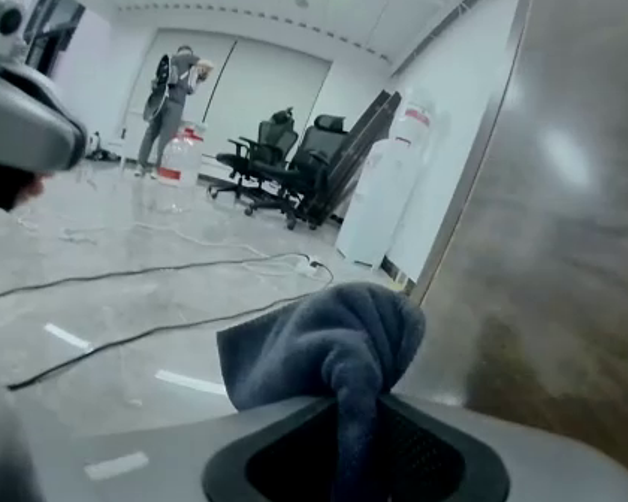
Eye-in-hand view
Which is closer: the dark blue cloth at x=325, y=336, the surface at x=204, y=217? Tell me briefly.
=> The closer one is the dark blue cloth at x=325, y=336.
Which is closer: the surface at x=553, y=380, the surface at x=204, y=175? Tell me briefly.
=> The closer one is the surface at x=553, y=380.
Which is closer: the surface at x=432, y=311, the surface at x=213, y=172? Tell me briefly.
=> The closer one is the surface at x=432, y=311.
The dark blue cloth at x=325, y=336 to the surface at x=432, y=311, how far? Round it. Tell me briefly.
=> Looks like 3 inches.
